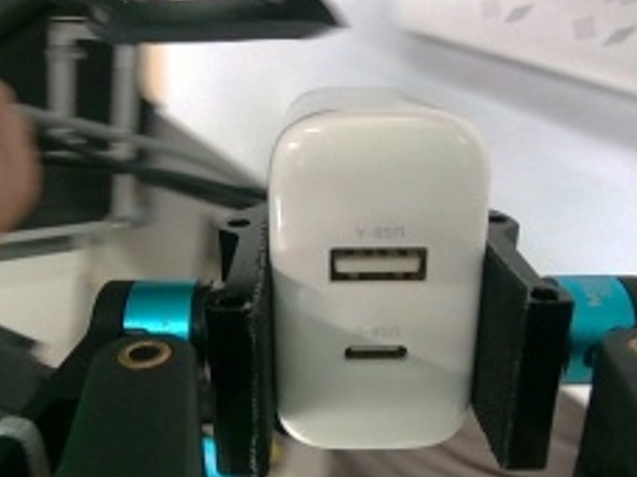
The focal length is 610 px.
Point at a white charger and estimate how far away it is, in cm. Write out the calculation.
Location: (380, 166)
Edges: (273, 269), (481, 269)
Size in the image = 481 - 273 = 208 px
Actual size ≈ 3.1 cm
Depth = focal length × actual size / size in the image = 610 × 3.1 / 208 = 9.1 cm
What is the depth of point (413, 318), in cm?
9.5
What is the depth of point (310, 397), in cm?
9.9
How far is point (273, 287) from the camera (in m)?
0.10
